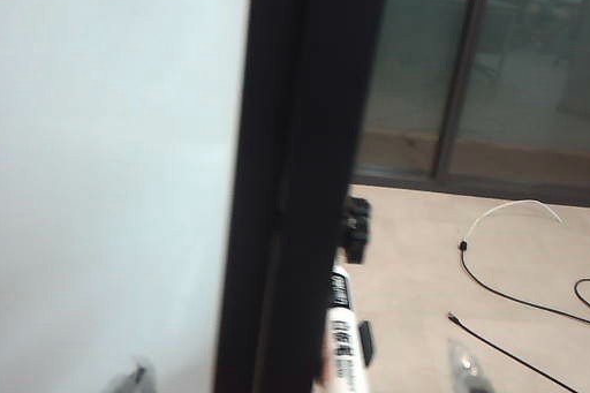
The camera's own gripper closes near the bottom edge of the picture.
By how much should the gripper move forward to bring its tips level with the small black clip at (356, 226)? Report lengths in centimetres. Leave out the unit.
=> 8.1
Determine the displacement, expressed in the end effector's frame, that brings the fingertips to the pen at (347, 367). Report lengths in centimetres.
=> right 0.6; down 7.4; forward 5.9
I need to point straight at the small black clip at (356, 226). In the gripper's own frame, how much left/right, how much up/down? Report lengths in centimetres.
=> right 0.8; down 2.9
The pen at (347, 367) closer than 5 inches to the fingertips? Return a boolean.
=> True
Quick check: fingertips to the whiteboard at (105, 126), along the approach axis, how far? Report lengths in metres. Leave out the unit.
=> 0.081
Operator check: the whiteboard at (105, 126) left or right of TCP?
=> left
